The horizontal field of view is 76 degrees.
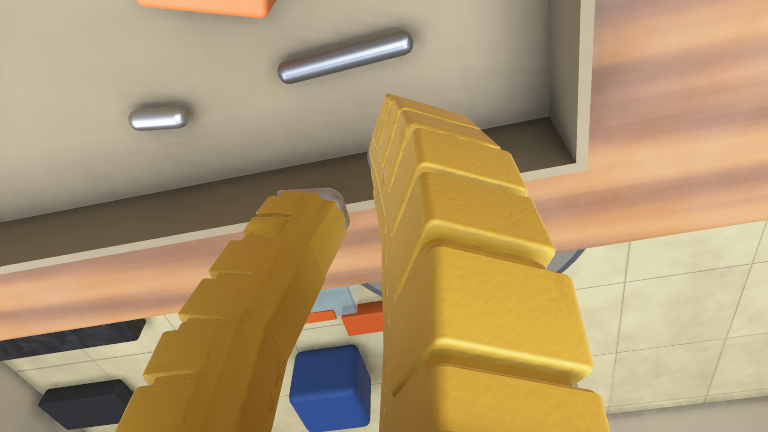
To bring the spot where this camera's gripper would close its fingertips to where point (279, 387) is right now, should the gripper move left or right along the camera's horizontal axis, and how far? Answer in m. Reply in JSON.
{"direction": "left", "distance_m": 0.022}

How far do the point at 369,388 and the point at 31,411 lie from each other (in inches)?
47.88

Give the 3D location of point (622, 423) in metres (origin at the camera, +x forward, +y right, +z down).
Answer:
(1.873, 0.909, 0.791)

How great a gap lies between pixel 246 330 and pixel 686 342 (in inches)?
74.39

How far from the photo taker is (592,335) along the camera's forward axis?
1.609m

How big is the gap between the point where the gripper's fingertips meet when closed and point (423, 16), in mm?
121

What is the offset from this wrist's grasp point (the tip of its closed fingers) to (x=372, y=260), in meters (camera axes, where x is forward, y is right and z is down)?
(0.178, -0.006, 0.033)

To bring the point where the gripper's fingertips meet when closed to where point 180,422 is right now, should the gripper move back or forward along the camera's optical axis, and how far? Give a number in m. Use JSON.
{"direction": "back", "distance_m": 0.053}

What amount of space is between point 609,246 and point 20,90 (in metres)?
1.388

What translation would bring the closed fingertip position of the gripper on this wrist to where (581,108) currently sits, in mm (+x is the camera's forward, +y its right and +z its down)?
(63, 83, -40)

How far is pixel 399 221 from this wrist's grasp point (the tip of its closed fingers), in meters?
0.068

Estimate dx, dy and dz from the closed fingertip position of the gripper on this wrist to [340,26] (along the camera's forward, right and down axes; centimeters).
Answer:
(8.5, -1.9, -8.3)

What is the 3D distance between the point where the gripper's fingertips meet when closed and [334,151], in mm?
133

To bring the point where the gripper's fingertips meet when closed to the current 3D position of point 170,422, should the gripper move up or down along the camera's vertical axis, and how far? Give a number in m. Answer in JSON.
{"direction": "down", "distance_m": 0.041}

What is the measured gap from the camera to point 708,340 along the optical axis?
1629 mm

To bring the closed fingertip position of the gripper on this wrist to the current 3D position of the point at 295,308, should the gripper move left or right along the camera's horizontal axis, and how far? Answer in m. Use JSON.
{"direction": "left", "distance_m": 0.020}

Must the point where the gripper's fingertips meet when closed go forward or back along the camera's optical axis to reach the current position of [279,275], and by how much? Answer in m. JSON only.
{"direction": "back", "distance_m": 0.025}

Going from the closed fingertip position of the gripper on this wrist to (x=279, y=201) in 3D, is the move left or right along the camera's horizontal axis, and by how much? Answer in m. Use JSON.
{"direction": "left", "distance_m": 0.028}

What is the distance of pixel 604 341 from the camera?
162.9 centimetres

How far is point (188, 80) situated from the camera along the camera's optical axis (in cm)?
24.3
